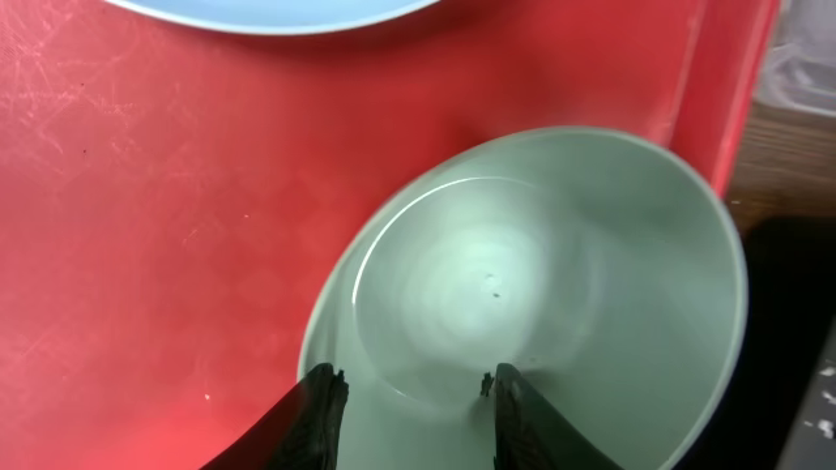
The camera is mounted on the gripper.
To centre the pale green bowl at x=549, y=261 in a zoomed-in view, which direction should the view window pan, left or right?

right

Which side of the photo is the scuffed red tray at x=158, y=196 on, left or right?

left

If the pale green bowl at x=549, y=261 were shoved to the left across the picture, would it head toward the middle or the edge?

the middle

